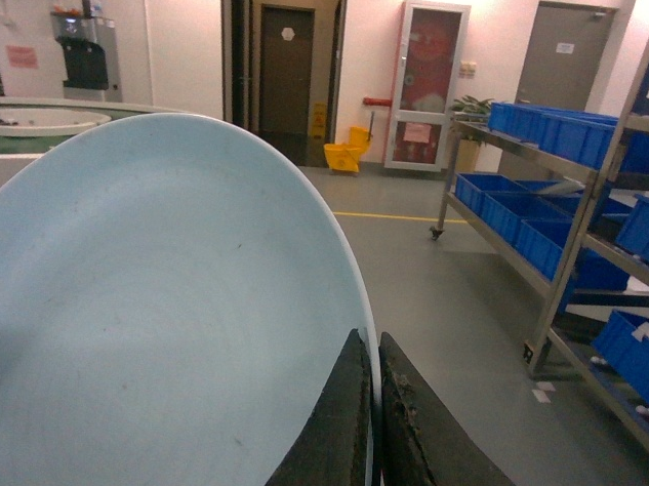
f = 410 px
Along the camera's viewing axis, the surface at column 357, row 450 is 6.4 centimetres out.
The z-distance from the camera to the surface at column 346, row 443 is 6.4 centimetres.
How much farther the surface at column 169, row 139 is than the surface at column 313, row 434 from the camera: 7.2 centimetres.
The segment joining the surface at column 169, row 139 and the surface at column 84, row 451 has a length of 10.0 centimetres.
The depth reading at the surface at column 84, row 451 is 12.2 centimetres.
